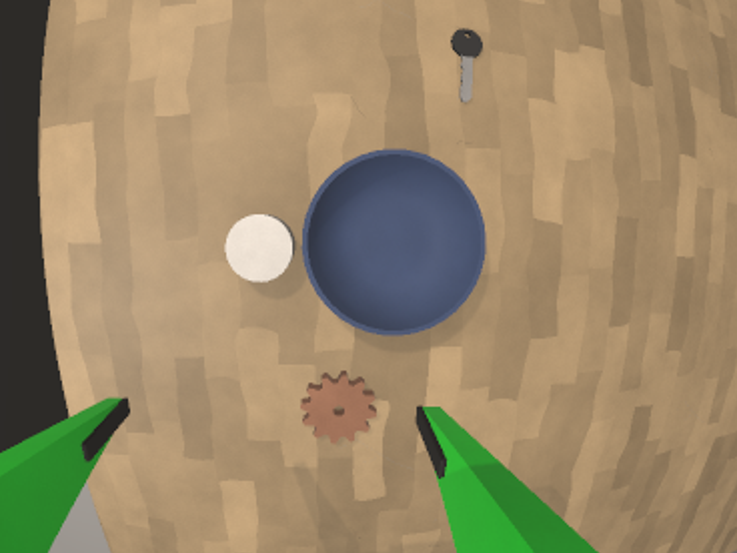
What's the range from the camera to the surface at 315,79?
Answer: 24.0 centimeters
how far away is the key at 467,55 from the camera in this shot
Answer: 24.3 centimeters
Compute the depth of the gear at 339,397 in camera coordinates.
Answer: 26.2 centimeters
